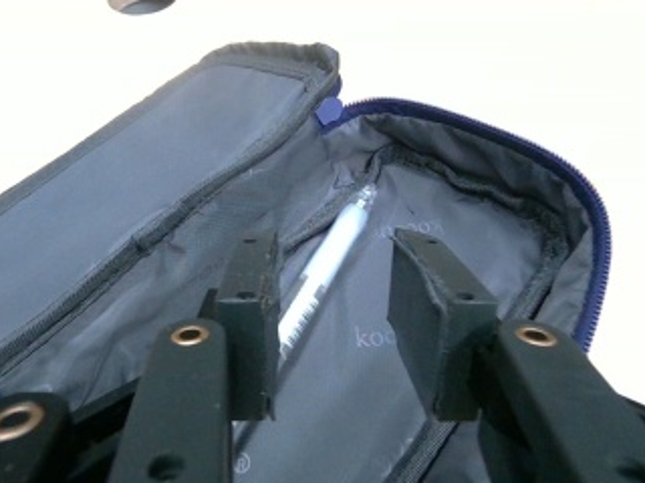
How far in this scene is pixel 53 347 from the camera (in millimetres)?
136

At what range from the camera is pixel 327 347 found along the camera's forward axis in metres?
0.169

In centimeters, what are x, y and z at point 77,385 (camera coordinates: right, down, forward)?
(-8.2, 4.8, 14.0)

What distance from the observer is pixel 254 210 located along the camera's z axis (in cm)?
17.8

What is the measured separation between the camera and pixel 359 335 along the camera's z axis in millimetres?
172

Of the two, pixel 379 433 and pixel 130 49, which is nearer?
pixel 379 433

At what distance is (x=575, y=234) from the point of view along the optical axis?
0.519 ft

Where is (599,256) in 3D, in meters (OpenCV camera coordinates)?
(0.083, 0.005, 0.137)

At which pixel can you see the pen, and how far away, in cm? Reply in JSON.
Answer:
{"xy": [329, 266], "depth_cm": 18.1}

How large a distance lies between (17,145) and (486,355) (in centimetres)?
24.9

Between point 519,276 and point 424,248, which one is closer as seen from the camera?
point 424,248

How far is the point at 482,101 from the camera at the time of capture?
9.91 inches

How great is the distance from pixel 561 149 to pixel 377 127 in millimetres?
105

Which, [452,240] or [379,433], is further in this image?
[452,240]

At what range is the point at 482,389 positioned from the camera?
0.243ft

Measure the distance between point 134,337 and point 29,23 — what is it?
0.818 feet

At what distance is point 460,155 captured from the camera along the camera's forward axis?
0.622 feet

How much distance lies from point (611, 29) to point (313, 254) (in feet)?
0.844
